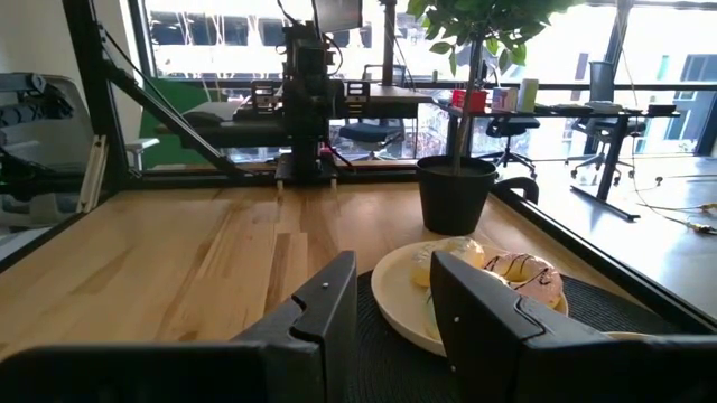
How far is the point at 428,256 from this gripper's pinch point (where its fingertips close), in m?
0.31

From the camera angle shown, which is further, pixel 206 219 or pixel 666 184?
pixel 666 184

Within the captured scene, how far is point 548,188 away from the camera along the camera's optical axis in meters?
3.46

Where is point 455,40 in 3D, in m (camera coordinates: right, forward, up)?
(0.132, 0.523, 0.234)

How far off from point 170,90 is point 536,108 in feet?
8.27

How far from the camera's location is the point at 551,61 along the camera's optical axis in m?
3.58

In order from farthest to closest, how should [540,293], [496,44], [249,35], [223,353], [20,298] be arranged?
1. [249,35]
2. [496,44]
3. [20,298]
4. [540,293]
5. [223,353]

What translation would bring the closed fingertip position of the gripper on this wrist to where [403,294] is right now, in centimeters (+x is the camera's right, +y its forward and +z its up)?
(3.2, 27.3, -7.9)

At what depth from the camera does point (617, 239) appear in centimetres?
244.6

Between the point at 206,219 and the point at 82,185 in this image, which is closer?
the point at 206,219

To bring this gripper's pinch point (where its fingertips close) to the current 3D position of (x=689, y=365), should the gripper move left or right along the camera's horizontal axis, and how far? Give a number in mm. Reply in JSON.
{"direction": "right", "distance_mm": 21}

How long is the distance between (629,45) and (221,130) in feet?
13.94

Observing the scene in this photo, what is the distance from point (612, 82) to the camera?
11.469 feet

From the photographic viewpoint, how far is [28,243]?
1.601ft

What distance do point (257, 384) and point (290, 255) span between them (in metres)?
0.45

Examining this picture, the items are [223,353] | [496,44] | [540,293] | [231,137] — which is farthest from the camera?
[231,137]

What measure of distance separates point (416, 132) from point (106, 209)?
278.6 centimetres

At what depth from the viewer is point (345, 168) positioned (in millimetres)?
801

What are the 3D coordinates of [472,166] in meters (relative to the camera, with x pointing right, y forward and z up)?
(0.173, 0.580, 0.058)

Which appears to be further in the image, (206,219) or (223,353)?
(206,219)

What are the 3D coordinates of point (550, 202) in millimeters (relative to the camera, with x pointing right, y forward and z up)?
(1620, 3138, 3)

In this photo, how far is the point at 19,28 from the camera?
2.24 m

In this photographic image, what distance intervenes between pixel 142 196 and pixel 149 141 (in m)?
1.15

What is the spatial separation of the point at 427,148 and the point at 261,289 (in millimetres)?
3266

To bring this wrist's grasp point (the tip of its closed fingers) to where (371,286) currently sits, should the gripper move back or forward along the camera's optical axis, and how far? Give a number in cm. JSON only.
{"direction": "forward", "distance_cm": 30.4}

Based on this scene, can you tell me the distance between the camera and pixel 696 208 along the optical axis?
2.88 metres

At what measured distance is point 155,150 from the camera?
1736 millimetres
